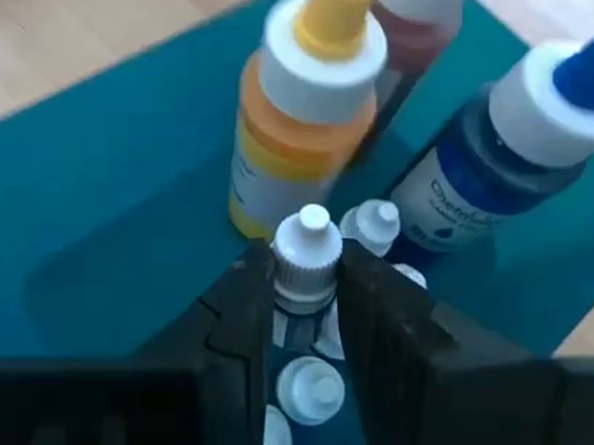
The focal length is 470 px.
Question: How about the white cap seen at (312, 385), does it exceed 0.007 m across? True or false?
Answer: true

